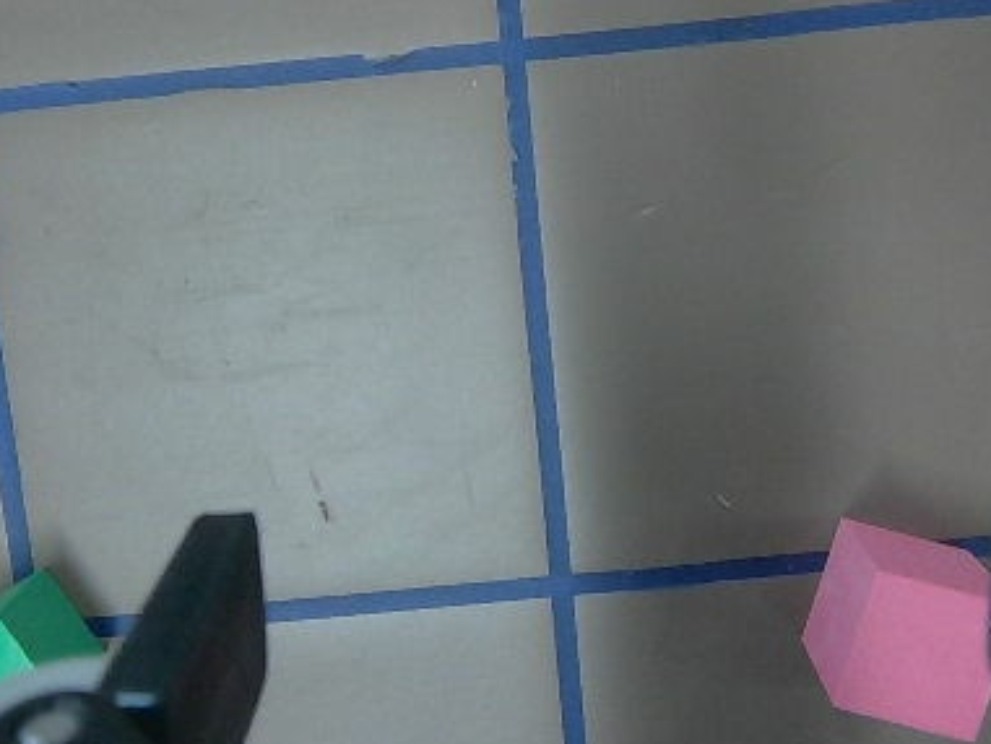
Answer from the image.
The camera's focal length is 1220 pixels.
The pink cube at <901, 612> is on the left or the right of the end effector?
Right.

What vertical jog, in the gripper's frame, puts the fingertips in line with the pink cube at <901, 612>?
6.6 inches down.

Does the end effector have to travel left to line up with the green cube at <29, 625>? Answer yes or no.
Yes.

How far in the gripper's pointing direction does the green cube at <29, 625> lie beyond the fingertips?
12.2 inches.

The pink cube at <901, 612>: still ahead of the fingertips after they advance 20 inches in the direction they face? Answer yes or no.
No.

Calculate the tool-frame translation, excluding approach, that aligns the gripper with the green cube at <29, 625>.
9.1 inches to the left and 7.6 inches down.

